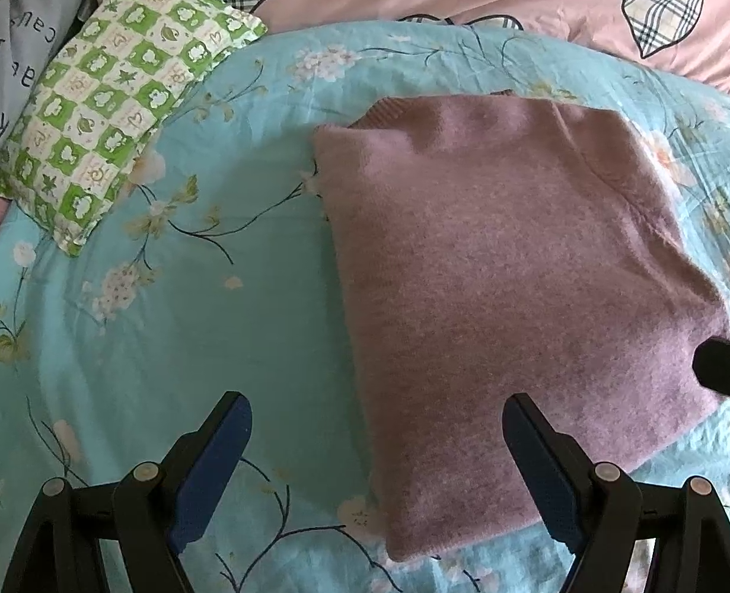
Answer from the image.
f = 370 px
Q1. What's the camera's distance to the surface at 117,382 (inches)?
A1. It's 8.0 in away.

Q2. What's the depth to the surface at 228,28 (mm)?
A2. I'd say 321 mm.

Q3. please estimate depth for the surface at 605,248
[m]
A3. It's 0.167 m away.

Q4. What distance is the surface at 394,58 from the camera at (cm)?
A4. The depth is 32.9 cm.

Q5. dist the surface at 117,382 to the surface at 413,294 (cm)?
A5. About 20.4 cm apart.

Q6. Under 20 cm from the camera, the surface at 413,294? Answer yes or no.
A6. Yes.

